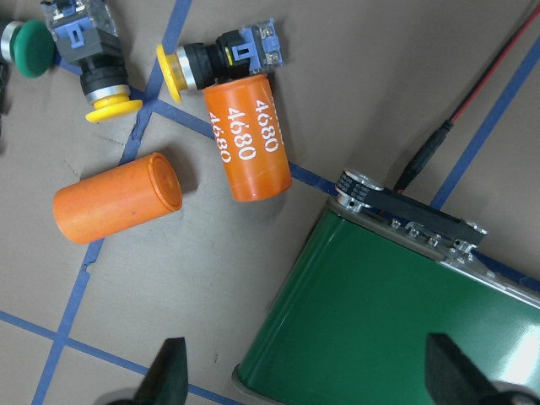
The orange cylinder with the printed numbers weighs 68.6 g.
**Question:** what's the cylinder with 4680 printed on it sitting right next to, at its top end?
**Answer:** A yellow push button switch

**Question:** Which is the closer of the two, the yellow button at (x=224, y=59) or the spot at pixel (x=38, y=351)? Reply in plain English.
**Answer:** the yellow button at (x=224, y=59)

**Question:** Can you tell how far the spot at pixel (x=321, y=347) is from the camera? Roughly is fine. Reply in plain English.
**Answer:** Roughly 28cm from the viewpoint.

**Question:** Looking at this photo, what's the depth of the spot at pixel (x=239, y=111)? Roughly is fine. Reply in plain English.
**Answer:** Around 25cm.

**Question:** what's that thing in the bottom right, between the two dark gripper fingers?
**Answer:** It's a flat green surface with a metal edge, like a tray or a small conveyor belt.

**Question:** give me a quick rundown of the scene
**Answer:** A grey surface marked with blue lines holds two orange cylinders, one showing 4680 labels, and some push button switches with yellow and green caps. At the lower right is a large green panel with a metal edge and a black bar-shaped mechanism on it. Dark gripper parts show along the bottom edge.

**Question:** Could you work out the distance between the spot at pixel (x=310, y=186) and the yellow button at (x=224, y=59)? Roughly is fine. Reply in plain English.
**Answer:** I'd say 12cm.

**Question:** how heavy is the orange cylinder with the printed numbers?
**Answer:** 68.6 g

